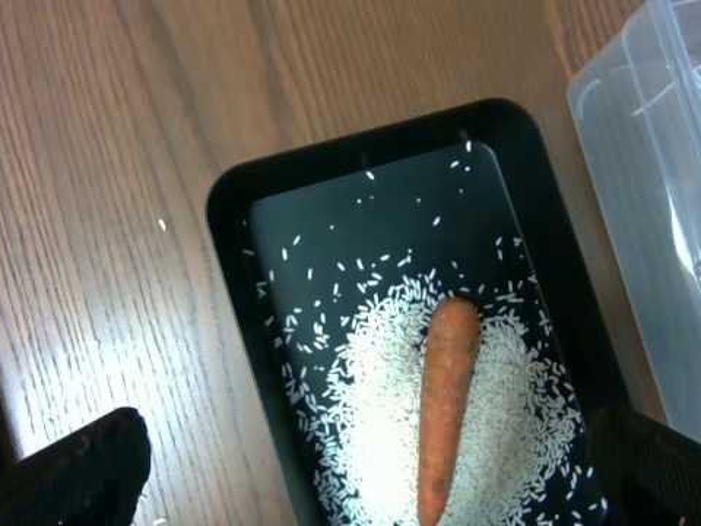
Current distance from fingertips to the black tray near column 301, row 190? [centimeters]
20.5 centimeters
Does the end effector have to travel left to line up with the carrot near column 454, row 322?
no
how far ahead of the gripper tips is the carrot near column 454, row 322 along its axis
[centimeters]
14.8 centimeters
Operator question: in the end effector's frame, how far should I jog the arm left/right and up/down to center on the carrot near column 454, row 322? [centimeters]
4.9 centimeters right; 7.0 centimeters down
